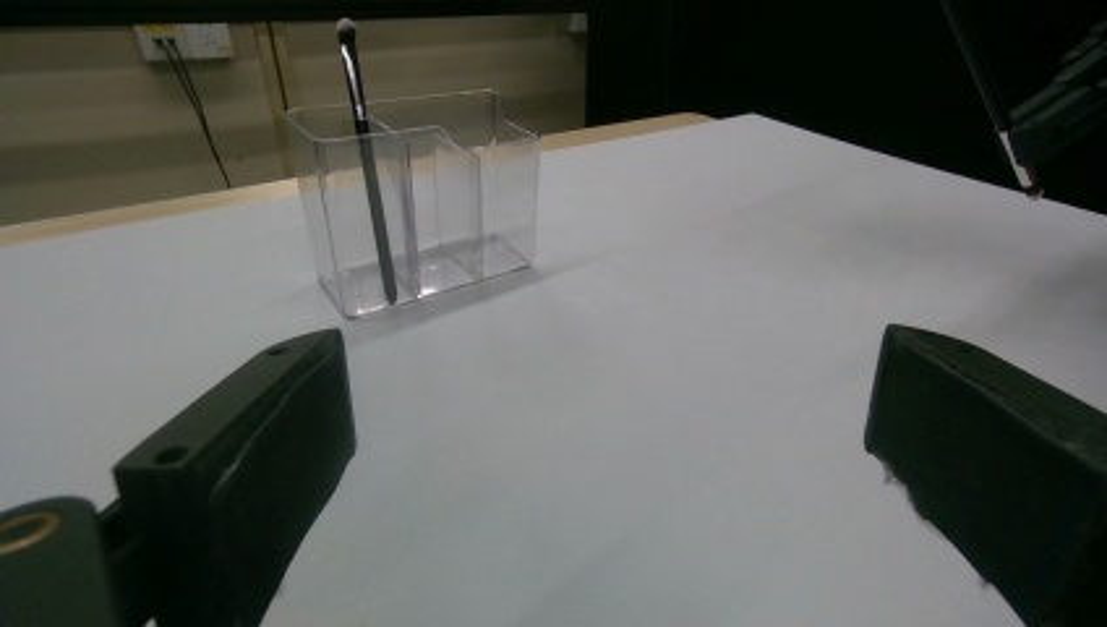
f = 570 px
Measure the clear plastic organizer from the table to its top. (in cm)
10.1 cm

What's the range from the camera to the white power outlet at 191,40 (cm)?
119.8 cm

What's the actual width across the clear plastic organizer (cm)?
12.9 cm

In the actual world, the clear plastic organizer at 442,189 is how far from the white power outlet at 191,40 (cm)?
125.5 cm

